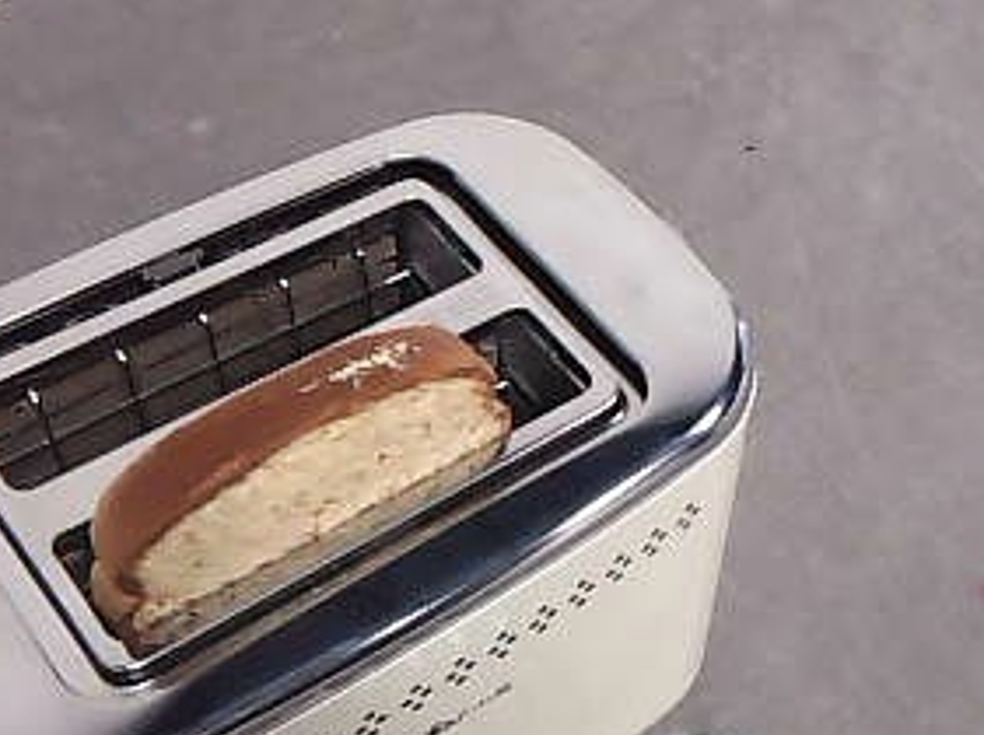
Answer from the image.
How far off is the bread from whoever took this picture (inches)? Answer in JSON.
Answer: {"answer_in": 14.3}
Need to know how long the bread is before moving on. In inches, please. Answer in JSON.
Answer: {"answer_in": 4.1}
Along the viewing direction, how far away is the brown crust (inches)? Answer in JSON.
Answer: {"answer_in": 14.0}
